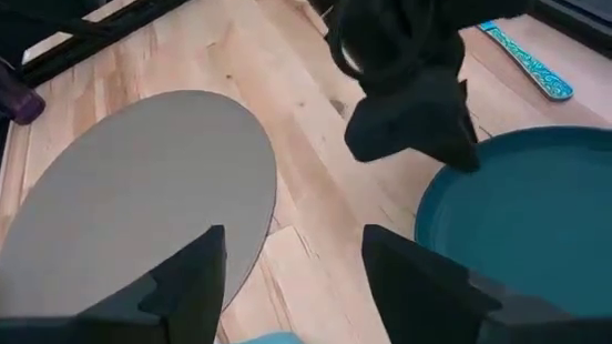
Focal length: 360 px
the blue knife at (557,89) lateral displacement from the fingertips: right 0.260 m
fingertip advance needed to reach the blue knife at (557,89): 0.238 m
